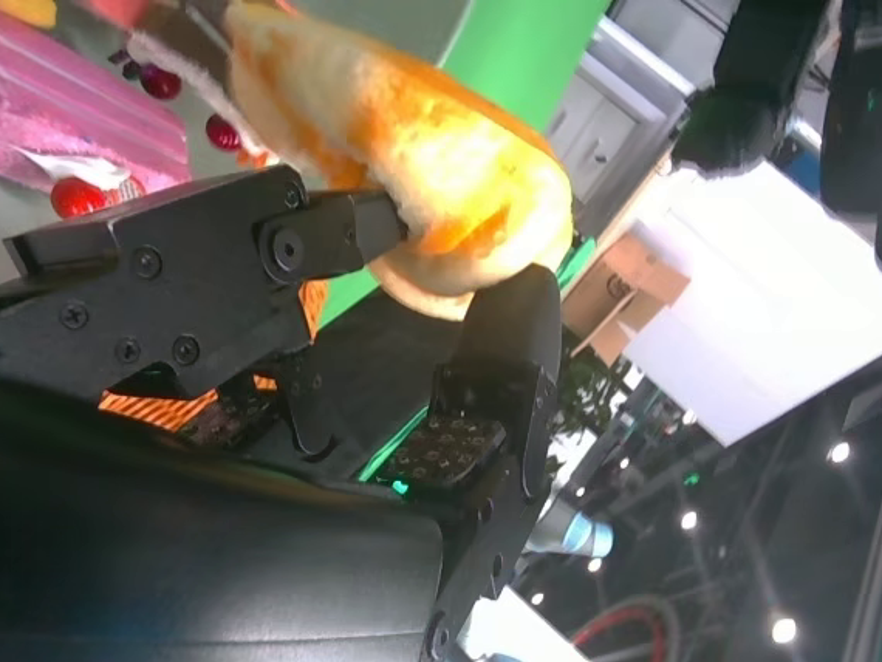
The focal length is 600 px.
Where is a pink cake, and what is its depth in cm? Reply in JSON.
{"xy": [44, 110], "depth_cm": 15.8}
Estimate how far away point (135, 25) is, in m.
0.169
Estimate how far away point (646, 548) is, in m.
6.115
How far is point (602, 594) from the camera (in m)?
6.184
